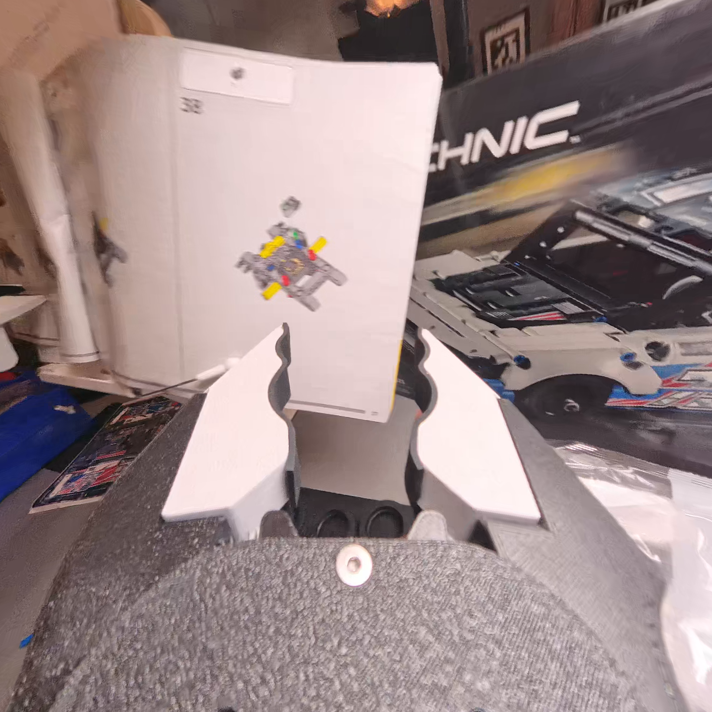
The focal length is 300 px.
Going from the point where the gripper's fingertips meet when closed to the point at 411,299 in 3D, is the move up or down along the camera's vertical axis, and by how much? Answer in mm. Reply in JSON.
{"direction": "up", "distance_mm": 32}

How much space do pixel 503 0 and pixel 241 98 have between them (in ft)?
8.922

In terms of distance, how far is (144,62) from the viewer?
162 millimetres

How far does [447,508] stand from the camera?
0.068 meters

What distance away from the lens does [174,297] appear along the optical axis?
188 mm

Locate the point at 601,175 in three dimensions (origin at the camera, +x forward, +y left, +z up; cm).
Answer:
(13.3, -10.9, 8.0)

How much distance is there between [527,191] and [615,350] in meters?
0.104

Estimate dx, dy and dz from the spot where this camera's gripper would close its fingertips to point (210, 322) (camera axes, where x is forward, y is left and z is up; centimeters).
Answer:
(3.4, 9.1, 0.7)

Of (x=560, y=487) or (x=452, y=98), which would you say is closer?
(x=560, y=487)

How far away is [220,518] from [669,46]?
0.201m

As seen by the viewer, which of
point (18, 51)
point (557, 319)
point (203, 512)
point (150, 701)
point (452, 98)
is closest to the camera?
point (150, 701)

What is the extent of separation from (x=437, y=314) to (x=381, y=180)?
4.41 inches

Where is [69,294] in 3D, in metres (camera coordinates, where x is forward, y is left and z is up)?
(0.223, 0.214, 0.046)

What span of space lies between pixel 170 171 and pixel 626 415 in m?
0.320

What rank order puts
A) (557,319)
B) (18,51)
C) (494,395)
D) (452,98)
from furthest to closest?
(18,51)
(557,319)
(452,98)
(494,395)

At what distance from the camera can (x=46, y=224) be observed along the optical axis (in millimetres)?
209

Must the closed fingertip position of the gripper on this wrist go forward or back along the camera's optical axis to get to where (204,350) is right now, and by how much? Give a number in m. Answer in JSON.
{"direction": "forward", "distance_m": 0.038}

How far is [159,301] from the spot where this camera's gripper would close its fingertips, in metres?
0.133

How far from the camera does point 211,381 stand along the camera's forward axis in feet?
0.624

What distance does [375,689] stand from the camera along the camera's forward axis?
0.038m

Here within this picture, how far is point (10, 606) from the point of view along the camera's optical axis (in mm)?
300

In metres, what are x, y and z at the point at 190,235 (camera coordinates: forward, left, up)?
(0.179, 0.099, 0.072)

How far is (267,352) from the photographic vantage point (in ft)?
0.362

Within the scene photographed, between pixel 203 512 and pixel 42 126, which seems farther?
pixel 42 126

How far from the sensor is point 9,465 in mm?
440

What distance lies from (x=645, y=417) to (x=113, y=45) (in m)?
0.377

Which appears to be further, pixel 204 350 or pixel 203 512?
pixel 204 350
